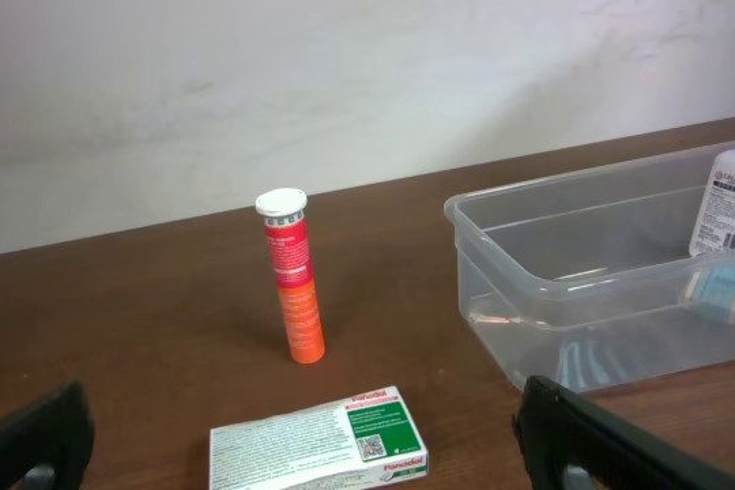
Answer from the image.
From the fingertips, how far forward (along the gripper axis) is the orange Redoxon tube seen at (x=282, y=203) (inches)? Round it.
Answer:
8 in
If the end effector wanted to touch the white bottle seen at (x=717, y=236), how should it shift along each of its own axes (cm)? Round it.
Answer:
right: 33 cm / down: 8 cm / forward: 25 cm
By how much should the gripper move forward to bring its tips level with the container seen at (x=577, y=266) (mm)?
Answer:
271 mm
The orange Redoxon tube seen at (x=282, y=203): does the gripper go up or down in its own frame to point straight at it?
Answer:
down
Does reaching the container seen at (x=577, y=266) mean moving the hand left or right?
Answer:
right
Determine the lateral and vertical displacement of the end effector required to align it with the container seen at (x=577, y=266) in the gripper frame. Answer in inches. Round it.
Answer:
right: 9 in / down: 5 in
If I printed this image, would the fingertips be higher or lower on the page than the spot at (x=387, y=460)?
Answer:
higher
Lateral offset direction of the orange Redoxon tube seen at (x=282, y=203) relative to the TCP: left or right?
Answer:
left
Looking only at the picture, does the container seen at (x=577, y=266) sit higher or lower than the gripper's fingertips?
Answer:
higher
